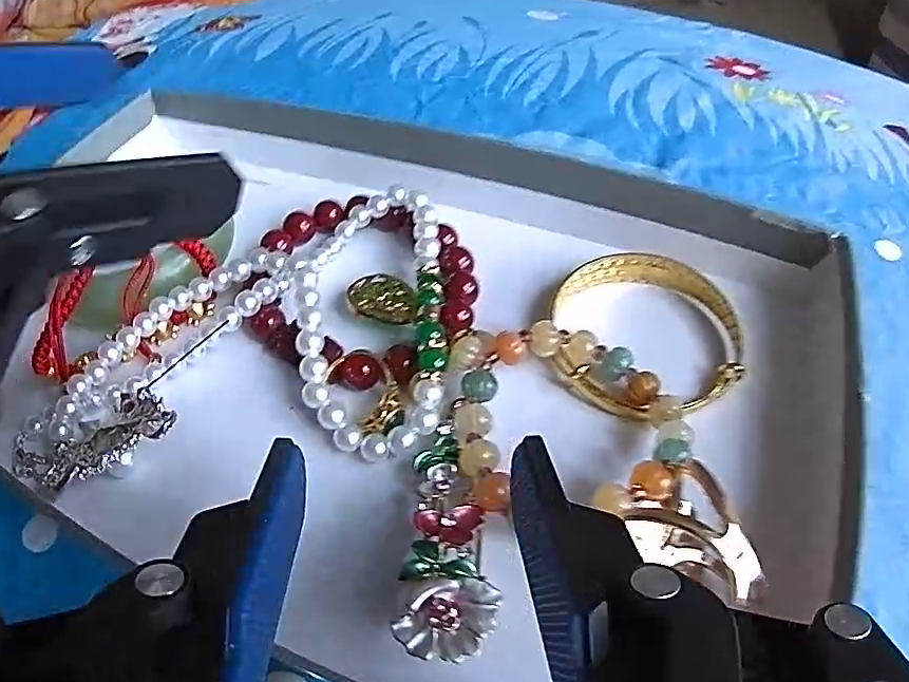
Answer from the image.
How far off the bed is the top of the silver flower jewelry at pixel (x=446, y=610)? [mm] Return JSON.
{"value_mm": 17}

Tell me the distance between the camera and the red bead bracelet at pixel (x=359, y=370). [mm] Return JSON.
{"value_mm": 181}

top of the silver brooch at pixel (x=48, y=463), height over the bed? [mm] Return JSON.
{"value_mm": 17}

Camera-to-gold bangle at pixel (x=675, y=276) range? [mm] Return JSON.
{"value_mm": 200}

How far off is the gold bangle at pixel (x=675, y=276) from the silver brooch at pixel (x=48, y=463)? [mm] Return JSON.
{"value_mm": 203}

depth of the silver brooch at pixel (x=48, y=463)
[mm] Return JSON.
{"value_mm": 167}

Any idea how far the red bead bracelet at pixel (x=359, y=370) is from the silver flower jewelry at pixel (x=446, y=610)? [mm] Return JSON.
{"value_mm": 74}

